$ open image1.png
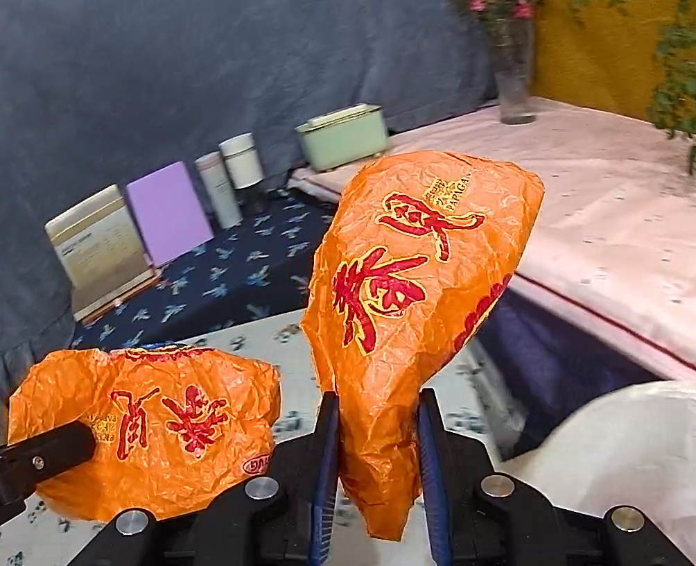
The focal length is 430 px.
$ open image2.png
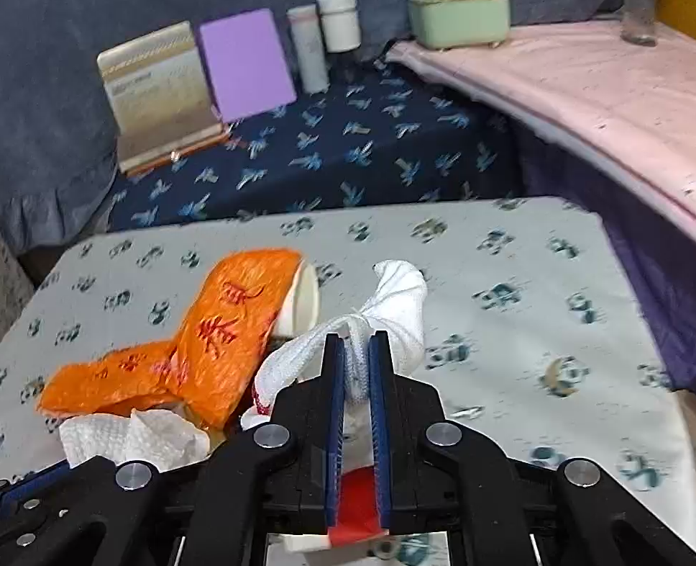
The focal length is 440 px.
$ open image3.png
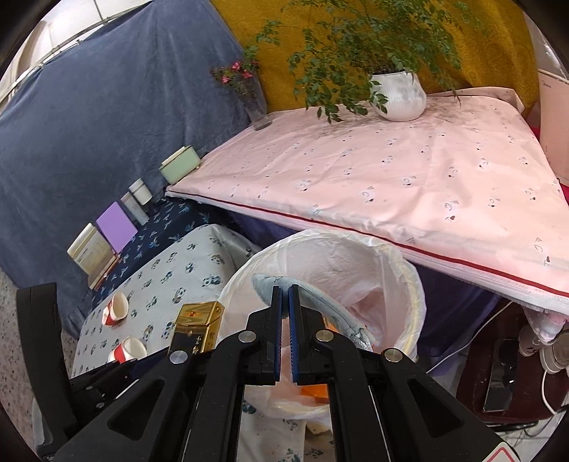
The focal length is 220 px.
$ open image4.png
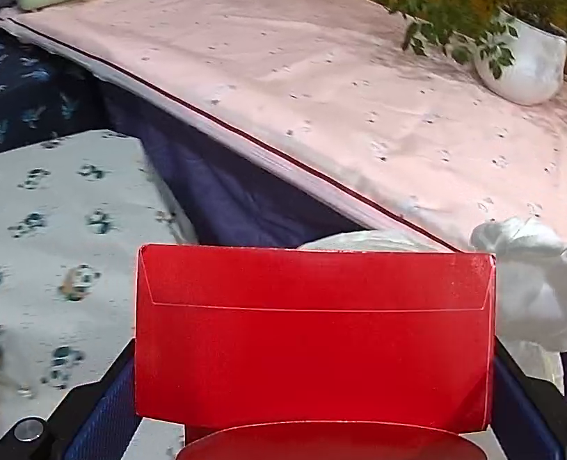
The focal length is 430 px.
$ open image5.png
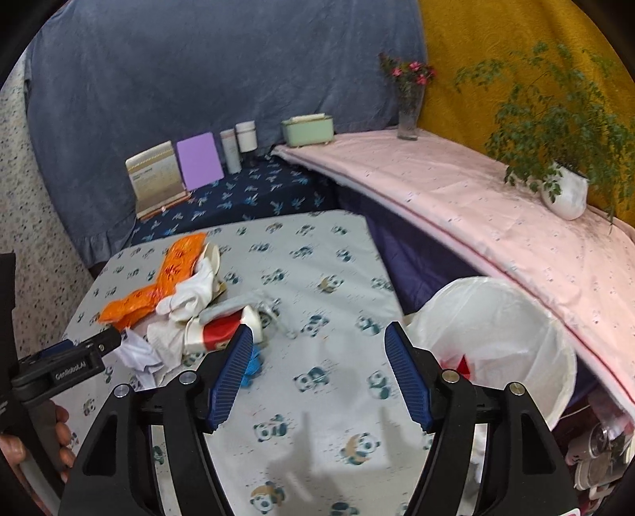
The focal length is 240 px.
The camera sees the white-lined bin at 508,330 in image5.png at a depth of 31 cm.
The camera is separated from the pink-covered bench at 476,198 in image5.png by 48 cm.
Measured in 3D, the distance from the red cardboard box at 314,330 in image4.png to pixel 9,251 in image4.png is 33 cm.
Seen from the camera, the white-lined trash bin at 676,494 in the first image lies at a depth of 29 cm.
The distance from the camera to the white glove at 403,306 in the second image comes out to 14 cm.
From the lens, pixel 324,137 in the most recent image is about 87 cm away.
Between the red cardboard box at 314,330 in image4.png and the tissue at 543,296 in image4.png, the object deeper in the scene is the tissue.
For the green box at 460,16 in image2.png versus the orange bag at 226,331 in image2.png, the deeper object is the green box.
